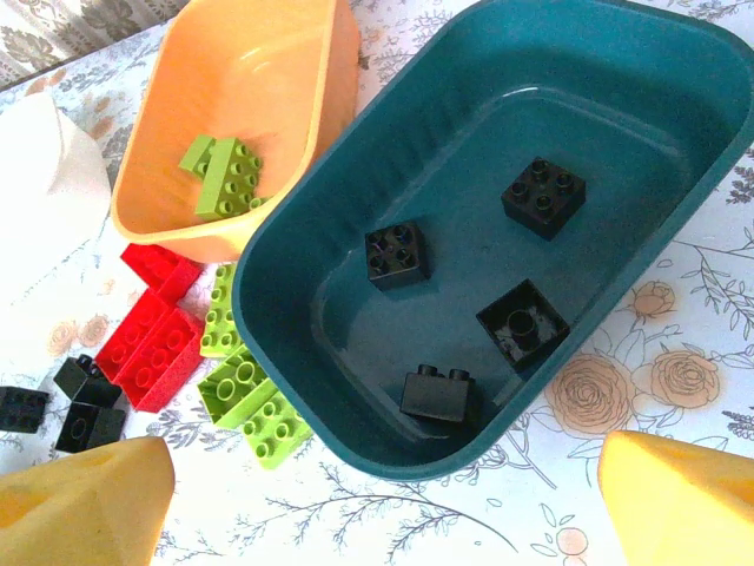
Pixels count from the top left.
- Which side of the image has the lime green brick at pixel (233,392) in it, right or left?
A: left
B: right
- A
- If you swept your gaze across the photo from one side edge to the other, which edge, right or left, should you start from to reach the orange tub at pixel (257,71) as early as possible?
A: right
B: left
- B
